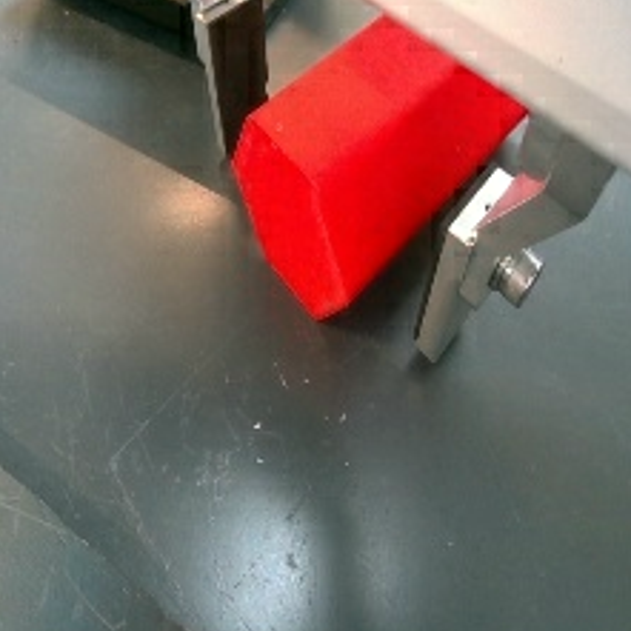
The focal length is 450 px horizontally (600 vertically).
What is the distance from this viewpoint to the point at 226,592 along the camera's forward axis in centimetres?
11.0

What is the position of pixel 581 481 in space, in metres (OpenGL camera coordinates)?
(0.071, -0.033, -0.119)

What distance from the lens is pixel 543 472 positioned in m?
0.120

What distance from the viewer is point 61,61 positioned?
0.195 metres

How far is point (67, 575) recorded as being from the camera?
0.318 ft

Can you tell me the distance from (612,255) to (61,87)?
22.0 cm

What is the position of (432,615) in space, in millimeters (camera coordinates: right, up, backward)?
(28, -54, -107)

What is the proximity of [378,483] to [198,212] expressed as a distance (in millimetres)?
93

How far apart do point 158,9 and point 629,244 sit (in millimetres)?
186

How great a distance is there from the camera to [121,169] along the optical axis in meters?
0.167

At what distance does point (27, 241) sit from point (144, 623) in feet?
0.366

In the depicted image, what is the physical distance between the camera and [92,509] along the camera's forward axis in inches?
4.64

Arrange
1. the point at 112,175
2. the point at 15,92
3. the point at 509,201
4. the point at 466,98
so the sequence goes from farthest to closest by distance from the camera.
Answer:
the point at 15,92
the point at 112,175
the point at 466,98
the point at 509,201

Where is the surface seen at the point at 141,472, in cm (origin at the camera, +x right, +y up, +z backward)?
(-4.8, -3.2, -12.2)

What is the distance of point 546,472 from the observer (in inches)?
4.74

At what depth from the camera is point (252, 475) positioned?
0.397ft

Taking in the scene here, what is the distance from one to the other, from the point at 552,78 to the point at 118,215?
142 mm

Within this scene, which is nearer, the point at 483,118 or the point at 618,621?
the point at 618,621

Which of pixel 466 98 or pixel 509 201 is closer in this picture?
pixel 509 201

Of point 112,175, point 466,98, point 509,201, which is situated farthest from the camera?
point 112,175

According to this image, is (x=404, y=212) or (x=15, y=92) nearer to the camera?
(x=404, y=212)

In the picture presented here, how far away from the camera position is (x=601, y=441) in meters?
0.123

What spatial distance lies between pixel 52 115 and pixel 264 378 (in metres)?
0.130
